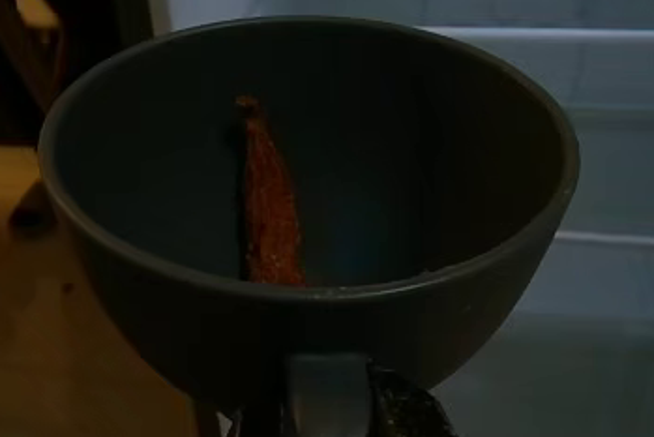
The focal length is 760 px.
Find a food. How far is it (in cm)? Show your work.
Location: (270, 212)
Edges: (243, 192), (292, 190)
Apparent size = √((292 - 243)² + (192 - 190)²) = 49 px
True size ≈ 1.1 cm
Distance from the camera = focal length · true size / apparent size = 760 · 1.1 / 49 = 17.1 cm
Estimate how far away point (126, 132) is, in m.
0.161
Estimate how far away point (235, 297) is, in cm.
10.0
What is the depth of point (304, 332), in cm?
10.2
